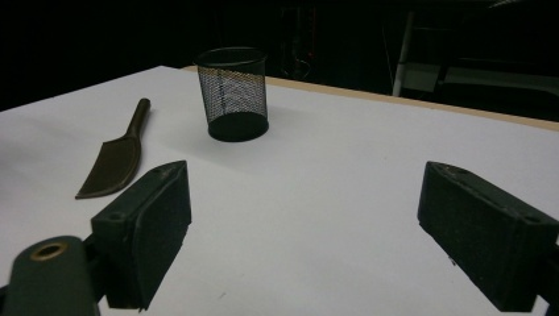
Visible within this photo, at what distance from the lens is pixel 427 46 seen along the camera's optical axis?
151.7cm

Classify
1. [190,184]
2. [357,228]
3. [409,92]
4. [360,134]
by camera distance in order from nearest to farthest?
[357,228] < [190,184] < [360,134] < [409,92]

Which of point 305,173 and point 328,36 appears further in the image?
point 328,36

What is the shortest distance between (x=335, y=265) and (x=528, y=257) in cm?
16.3

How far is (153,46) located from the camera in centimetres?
148.3

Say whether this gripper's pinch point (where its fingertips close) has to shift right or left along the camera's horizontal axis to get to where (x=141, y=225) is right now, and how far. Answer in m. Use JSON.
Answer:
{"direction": "left", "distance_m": 0.041}

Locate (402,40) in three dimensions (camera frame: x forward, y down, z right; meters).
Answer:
(1.625, -0.677, 0.711)

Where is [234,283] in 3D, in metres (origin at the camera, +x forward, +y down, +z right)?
(0.196, 0.086, -0.030)

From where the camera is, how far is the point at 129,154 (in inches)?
12.91

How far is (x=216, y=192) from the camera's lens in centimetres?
27.9

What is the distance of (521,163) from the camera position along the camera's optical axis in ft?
0.987

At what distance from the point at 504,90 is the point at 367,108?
0.922 m

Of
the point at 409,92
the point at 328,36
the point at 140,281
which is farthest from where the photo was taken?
the point at 328,36

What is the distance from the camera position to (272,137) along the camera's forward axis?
0.369 meters

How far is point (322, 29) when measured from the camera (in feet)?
6.240

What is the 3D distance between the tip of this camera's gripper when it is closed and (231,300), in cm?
11.9

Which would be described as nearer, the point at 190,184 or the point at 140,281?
the point at 140,281

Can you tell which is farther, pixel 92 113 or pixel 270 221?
pixel 92 113

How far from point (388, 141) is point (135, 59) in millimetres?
1428

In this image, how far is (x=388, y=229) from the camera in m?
0.232

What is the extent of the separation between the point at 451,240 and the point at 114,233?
0.268 ft

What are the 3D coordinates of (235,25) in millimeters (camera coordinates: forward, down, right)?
(1644, -767, -248)

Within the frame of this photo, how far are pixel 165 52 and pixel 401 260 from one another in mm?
1662

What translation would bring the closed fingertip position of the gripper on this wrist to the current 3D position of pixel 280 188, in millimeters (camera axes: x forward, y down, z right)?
(169, 22, -7)

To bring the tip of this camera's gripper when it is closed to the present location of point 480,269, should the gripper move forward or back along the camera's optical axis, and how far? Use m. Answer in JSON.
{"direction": "back", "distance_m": 0.049}

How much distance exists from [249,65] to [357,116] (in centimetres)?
18.0

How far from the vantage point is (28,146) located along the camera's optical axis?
0.367m
